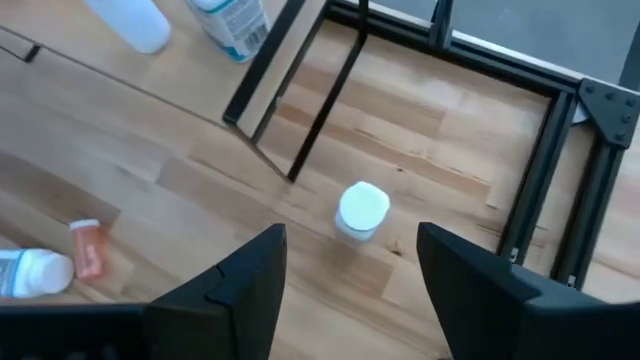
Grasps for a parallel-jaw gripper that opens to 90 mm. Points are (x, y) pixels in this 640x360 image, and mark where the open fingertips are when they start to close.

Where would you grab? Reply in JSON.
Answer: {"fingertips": [[329, 208], [396, 219]]}

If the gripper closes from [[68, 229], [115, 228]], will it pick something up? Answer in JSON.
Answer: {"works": true}

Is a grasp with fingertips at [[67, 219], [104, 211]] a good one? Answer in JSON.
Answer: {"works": false, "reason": "slips"}

